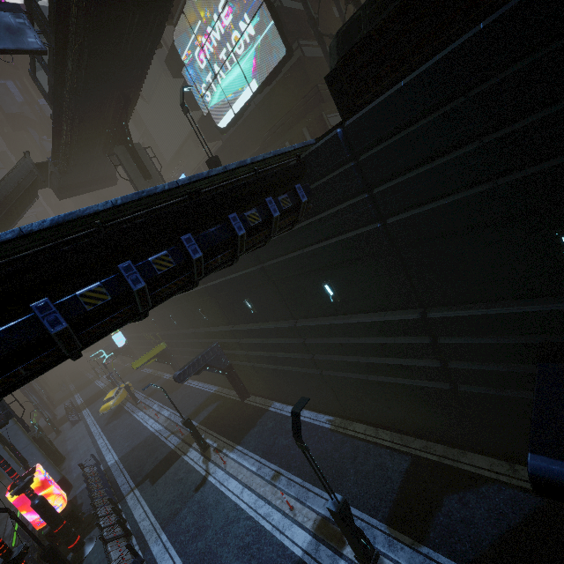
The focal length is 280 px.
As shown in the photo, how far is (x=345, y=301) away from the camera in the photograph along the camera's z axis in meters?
10.8

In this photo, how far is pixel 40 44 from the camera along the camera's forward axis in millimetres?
15508

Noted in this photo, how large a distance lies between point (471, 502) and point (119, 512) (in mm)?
17086

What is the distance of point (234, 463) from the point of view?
1551 cm

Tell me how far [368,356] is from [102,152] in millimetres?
28122

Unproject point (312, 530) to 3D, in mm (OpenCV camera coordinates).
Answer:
(1127, 9195, 10453)

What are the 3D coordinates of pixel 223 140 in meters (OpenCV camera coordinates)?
(-5.59, -13.50, 26.92)

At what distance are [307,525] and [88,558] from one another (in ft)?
41.4

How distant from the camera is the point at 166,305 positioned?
23.4 m

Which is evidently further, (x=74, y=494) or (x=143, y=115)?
(x=143, y=115)

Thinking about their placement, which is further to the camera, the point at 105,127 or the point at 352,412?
the point at 105,127

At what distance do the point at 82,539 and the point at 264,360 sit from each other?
1342 centimetres

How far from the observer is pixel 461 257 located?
7391 millimetres

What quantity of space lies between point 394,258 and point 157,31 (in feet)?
62.7

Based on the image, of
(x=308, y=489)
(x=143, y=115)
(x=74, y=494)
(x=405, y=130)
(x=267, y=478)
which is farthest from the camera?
(x=143, y=115)

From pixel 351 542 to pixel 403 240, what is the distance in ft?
30.3

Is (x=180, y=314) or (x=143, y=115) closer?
(x=180, y=314)

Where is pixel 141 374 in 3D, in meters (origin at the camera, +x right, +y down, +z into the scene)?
(-20.59, 13.62, 41.31)

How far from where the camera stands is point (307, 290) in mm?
11805

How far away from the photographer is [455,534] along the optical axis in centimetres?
841

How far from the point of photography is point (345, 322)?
1102 centimetres

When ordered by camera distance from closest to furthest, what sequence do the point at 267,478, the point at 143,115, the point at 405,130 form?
1. the point at 405,130
2. the point at 267,478
3. the point at 143,115

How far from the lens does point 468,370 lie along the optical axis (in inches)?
340
